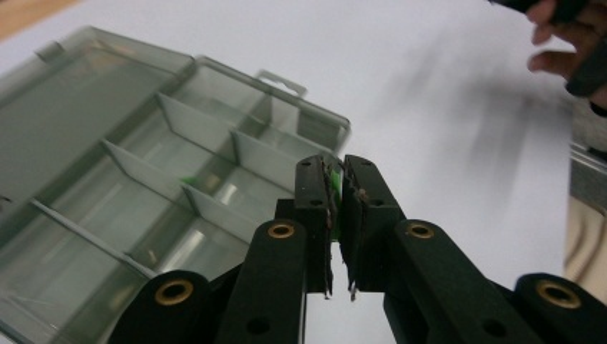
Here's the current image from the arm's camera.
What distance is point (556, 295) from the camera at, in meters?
Estimated at 0.055 meters.

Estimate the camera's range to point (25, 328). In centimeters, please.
Estimated at 14.7 centimeters.

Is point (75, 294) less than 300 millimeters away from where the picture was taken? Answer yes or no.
Yes

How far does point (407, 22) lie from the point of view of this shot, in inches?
About 14.2 inches from the camera.

